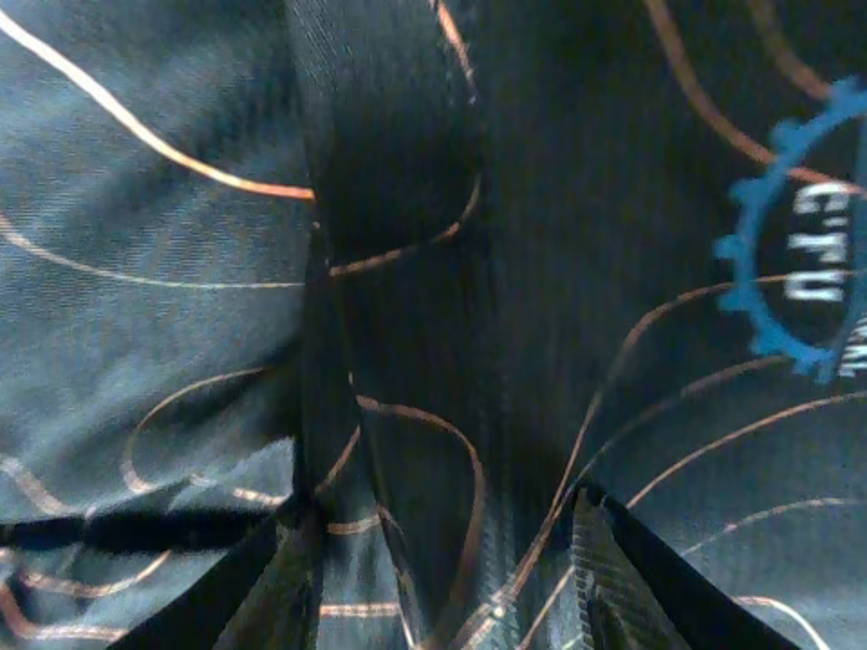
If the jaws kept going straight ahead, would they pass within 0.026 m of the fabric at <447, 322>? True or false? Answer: False.
